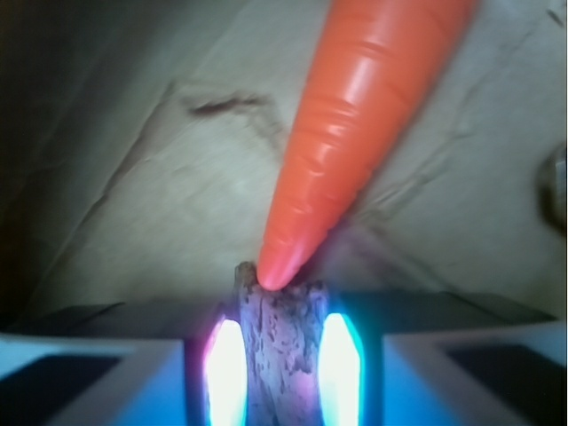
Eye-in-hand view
The point at <67, 234> and the rough brown wood chip @ <284, 341> sit about 7.1 centimeters from each other.
From the lens, the rough brown wood chip @ <284, 341> is about 6.8 centimeters away.
The depth of the point at <499, 96> is 6.7 centimeters.
Relative to the camera, the point at <74, 232> sits at a depth of 8.5 centimeters.
The straight-line distance between the point at <74, 232> and the point at <443, 145> is 10.4 centimeters.
